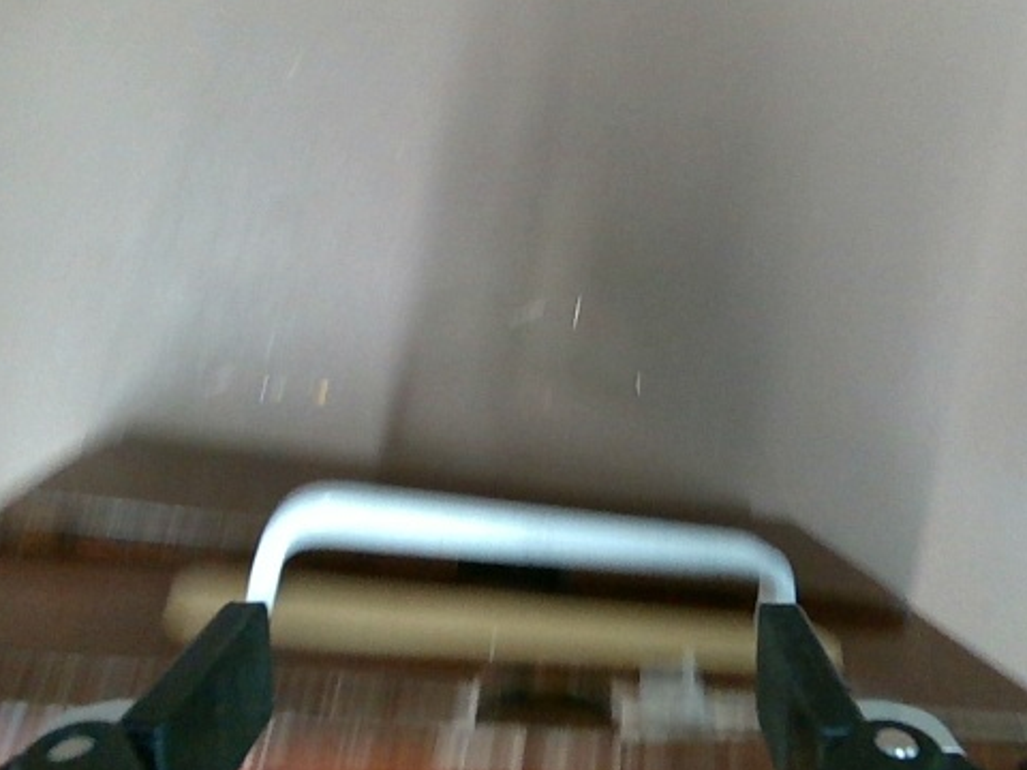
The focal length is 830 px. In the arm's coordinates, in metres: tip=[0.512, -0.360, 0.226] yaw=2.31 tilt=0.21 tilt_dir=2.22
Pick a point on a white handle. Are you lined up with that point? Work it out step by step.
White handle: pixel (518, 531)
Where the gripper would land: (440, 393)
Gap right in the image ≈ 0.012 m
Gap up in the image ≈ -0.010 m
Image right, in the arm's axes = (cos(yaw), sin(yaw)) = (cos(2.31), sin(2.31)) = (-0.674, 0.739)
Image up, in the arm's axes = (-sin(yaw), cos(yaw)) = (-0.739, -0.674)
Move = gap right × image right + gap up × image up = 0.012 × (-0.674, 0.739) + (-0.010) × (-0.739, -0.674) = (-0.001, 0.016) m
Goal = tip + move = (0.512, -0.360) + (-0.001, 0.016) = (0.511, -0.344) m
Length of the move = √((-0.001)² + 0.016²) = 0.016 m
Lined up (within 0.02 m)? 0.016 < 0.02, so yes
